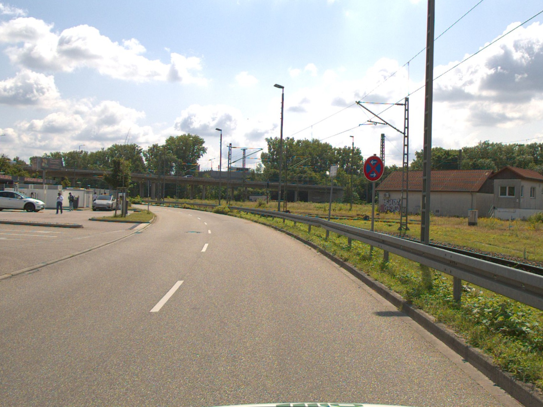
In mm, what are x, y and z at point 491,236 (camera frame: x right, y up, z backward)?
(10801, -1572, -26583)

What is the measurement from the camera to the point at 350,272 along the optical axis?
39.3 ft

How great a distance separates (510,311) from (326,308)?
2.87 m

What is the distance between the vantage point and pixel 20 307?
8.22m

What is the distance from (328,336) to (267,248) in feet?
37.8

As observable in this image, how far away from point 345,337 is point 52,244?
16.3 meters

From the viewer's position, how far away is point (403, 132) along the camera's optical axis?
32.5 metres

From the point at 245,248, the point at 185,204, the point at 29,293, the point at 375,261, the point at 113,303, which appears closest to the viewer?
the point at 113,303

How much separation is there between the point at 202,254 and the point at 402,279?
7.92 m

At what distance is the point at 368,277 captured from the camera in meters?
10.4

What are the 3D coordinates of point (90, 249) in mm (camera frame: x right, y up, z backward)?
(-5784, -1401, -17753)

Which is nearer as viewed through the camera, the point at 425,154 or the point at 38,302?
the point at 38,302

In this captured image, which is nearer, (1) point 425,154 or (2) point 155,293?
(2) point 155,293

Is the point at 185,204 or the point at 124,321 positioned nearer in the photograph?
the point at 124,321

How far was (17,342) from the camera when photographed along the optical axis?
6.23 metres

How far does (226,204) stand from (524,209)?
35194 millimetres

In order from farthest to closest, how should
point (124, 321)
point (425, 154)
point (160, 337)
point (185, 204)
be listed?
point (185, 204), point (425, 154), point (124, 321), point (160, 337)

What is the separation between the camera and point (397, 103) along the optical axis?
32.1 metres

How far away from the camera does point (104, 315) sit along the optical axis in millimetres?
7582

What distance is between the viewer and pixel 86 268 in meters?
13.1

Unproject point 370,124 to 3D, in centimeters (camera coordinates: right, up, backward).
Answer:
(586, 443, -3212)

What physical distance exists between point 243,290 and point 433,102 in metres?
7.39

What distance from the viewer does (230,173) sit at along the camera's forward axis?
62.1 meters
